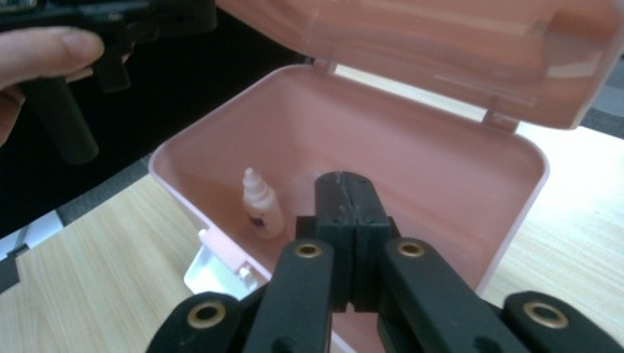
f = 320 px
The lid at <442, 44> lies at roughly 197 millimeters from the camera.
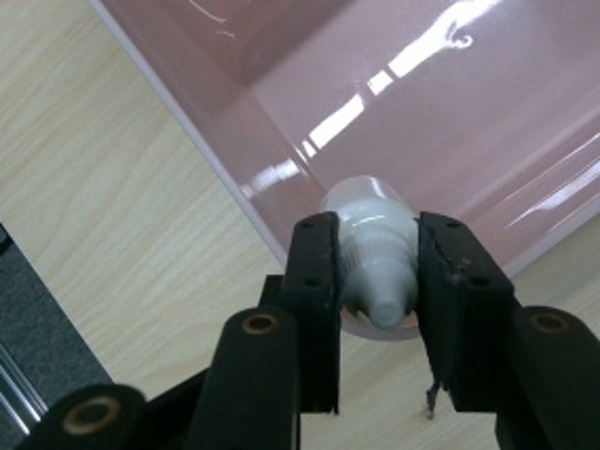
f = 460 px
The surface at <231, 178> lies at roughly 119 millimeters from the camera.
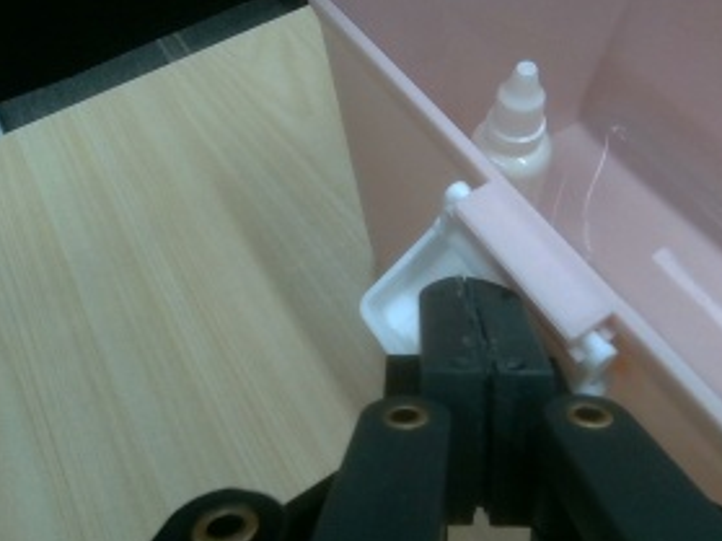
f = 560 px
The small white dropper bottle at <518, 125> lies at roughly 187 millimeters from the camera.
